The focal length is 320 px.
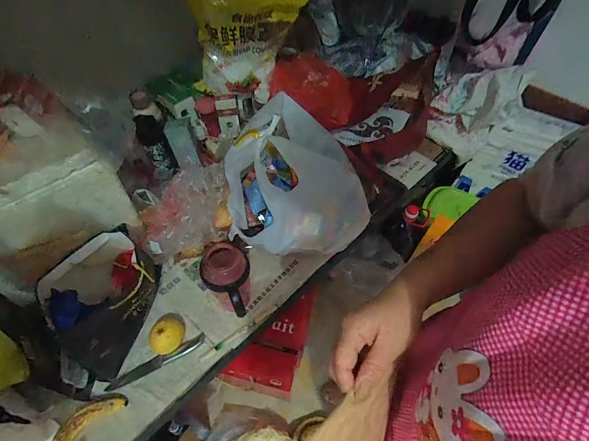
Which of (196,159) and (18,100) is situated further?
(196,159)

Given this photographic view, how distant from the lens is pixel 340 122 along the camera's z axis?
124.3 centimetres

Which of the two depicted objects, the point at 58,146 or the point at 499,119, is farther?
the point at 499,119

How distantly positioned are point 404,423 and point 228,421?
0.90 m

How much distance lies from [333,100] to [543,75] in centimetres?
65.6

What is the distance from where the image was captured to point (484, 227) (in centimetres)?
35.3

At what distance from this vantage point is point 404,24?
3.800 ft

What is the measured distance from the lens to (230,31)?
37.43 inches

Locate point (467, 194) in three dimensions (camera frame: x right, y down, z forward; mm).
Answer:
(751, -115, 1410)

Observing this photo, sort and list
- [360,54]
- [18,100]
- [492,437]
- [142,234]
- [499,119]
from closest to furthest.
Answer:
[492,437] < [18,100] < [142,234] < [499,119] < [360,54]

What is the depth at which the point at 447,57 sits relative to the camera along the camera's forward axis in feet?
3.70

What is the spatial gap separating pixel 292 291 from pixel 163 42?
87.6 cm

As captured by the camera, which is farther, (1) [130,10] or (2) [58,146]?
(1) [130,10]

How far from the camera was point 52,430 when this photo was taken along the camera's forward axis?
672 millimetres

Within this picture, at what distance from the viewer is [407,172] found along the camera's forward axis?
3.891ft

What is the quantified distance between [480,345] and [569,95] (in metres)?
1.36

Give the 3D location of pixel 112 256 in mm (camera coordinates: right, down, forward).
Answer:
(-460, 92, 819)

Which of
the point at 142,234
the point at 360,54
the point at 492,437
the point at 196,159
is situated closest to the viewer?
the point at 492,437

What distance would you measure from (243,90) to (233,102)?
0.06 metres

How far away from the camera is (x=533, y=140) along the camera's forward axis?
1206 millimetres

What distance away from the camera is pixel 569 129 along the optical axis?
1.20 m

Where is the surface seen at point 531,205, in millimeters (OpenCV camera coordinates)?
(234, -15, 319)

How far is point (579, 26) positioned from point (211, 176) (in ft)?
3.67
